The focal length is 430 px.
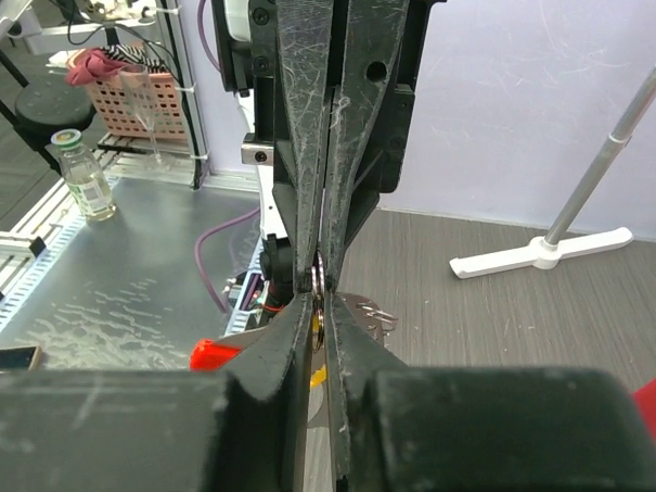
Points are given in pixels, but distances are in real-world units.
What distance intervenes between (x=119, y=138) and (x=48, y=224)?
0.306m

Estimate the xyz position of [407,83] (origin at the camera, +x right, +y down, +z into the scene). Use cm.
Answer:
(3.6, -7.3, 19.3)

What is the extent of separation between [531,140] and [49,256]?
2.928ft

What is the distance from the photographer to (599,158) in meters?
0.614

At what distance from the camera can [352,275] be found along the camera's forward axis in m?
0.739

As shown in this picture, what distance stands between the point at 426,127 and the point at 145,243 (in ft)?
1.834

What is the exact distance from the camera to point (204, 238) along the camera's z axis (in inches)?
30.92

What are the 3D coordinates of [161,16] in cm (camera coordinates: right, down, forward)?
(-27.2, -37.3, 68.9)

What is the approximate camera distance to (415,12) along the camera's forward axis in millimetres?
174

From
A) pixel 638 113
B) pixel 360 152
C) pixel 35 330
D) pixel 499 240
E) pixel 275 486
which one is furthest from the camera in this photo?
pixel 499 240

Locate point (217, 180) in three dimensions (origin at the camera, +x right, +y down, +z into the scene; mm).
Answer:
(-235, -138, 905)

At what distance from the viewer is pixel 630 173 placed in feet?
2.601

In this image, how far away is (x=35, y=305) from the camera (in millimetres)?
668

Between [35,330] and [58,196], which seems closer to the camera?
[35,330]

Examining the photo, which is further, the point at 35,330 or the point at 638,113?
the point at 35,330

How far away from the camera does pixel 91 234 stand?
2.573ft

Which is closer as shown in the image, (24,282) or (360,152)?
(360,152)

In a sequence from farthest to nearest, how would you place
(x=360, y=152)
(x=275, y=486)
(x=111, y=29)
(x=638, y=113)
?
(x=111, y=29)
(x=638, y=113)
(x=360, y=152)
(x=275, y=486)

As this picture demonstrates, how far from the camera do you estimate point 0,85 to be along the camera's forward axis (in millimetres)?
1869

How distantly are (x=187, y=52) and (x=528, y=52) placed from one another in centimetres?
56.7

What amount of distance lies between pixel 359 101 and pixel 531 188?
31.57 inches

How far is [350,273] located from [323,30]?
1.985 feet

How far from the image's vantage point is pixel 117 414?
0.032 meters
